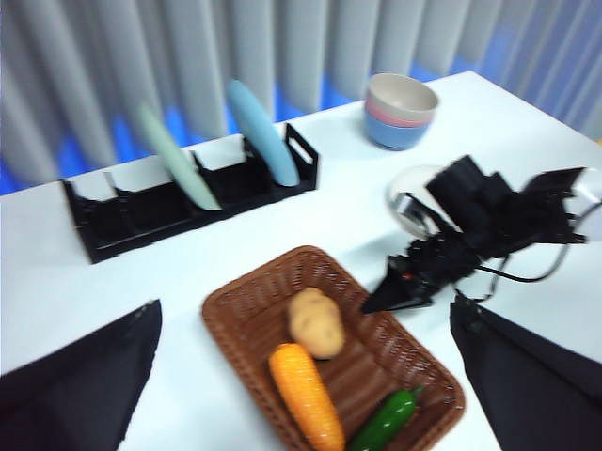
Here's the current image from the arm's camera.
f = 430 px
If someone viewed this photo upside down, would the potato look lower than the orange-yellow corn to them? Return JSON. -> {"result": "yes"}
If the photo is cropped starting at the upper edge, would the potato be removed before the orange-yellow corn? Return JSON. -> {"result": "yes"}
